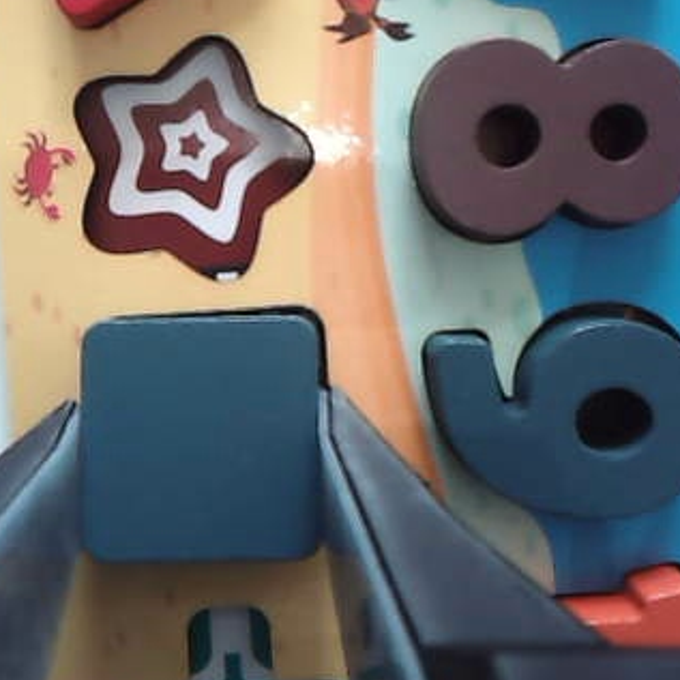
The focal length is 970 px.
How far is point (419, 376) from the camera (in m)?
0.141
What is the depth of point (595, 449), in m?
0.136
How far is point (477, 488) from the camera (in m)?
0.142
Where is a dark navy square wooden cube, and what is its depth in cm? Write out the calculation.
Pixel: (196, 404)
Edges: (201, 316), (201, 558)
Apparent size = 558 - 316 = 242 px
Real size ~ 2.8 cm
Distance from the camera = focal length * real size / apparent size = 970 * 2.8 / 242 = 11.2 cm
